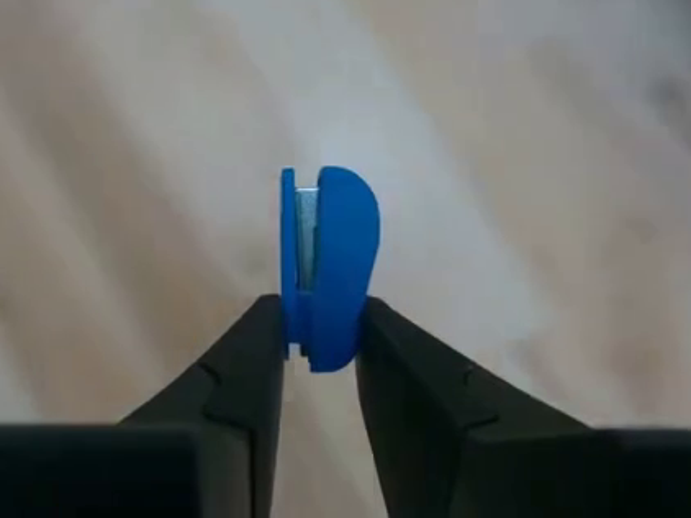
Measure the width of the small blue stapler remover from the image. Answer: ~1.7 centimetres
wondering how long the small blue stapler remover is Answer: ~3.9 centimetres
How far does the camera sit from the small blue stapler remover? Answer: ~10.0 centimetres
